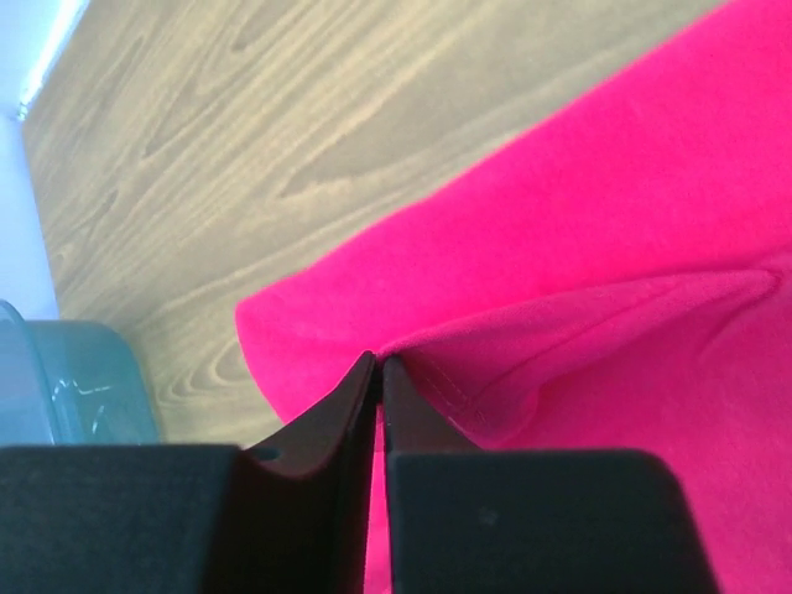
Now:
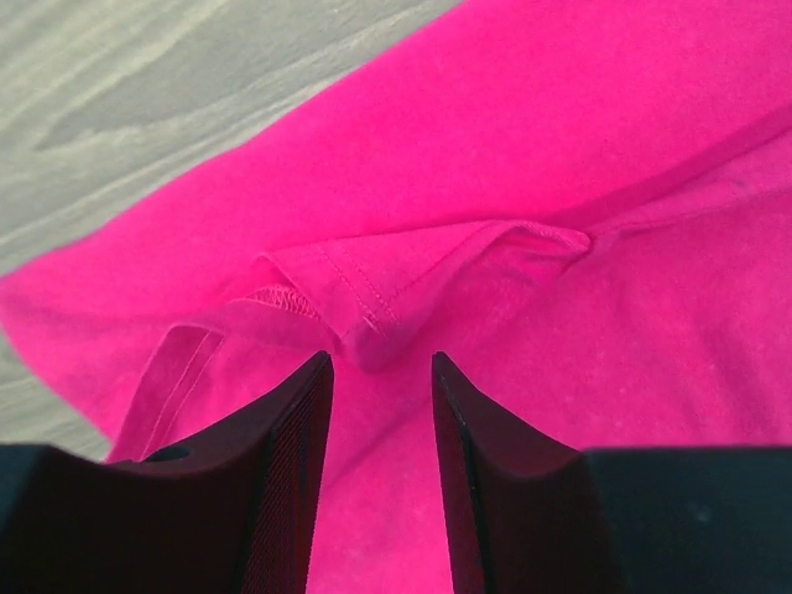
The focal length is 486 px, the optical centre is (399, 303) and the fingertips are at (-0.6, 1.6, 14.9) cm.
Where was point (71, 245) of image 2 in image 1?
[290, 278]
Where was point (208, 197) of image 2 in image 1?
[393, 245]
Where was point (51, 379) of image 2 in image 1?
[265, 388]
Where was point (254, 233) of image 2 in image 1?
[431, 280]
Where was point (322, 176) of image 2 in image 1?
[500, 228]
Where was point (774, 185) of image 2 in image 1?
out of view
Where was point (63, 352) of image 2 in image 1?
[275, 367]
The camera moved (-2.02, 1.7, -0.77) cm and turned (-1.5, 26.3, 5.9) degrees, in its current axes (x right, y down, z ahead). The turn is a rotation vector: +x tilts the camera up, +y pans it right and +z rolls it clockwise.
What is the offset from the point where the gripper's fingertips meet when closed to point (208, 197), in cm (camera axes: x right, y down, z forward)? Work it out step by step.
In image 1: (393, 245)
Lens distortion: small
With the camera's turn undone = (393, 245) rotated by (1.5, -26.3, -5.9) degrees = (143, 237)
Shift in x = 143 - 208 = -65 px
Pixels from centre = 143 - 399 = -256 px
Depth = (focal length · move right - pixels from centre · move ahead) / shift = (486 · (-2.02) - (-256) · (-0.77)) / (-65) = (-981.72 - 197.12) / (-65) = -1178.84 / (-65) = 18.1 cm
Right of the camera = (x - centre x) · depth / focal length = (208 - 399) · 18.1 / 486 = -7.1 cm
Down from the camera = (y - centre y) · depth / focal length = (197 - 303) · 18.1 / 486 = -3.9 cm
Offset = (right, down, depth) - fingertips = (-7.1, -3.9, 18.1) - (-0.6, 1.6, 14.9) = (-6.5, -5.5, 3.2) cm
Is that point where the fingertips would close? no
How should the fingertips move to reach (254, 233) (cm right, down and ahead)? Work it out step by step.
In image 1: (431, 280)
Lens distortion: small
With the camera's turn undone = (431, 280) rotated by (1.5, -26.3, -5.9) degrees = (194, 274)
Shift in x = 194 - 254 = -60 px
Pixels from centre = 194 - 399 = -205 px
Depth = (focal length · move right - pixels from centre · move ahead) / shift = (486 · (-2.02) - (-205) · (-0.77)) / (-60) = (-981.72 - 157.85) / (-60) = -1139.57 / (-60) = 19.0 cm
Right of the camera = (x - centre x) · depth / focal length = (254 - 399) · 19.0 / 486 = -5.7 cm
Down from the camera = (y - centre y) · depth / focal length = (233 - 303) · 19.0 / 486 = -2.7 cm
Offset = (right, down, depth) - fingertips = (-5.7, -2.7, 19.0) - (-0.6, 1.6, 14.9) = (-5.1, -4.3, 4.1) cm
Is that point where the fingertips would close? no
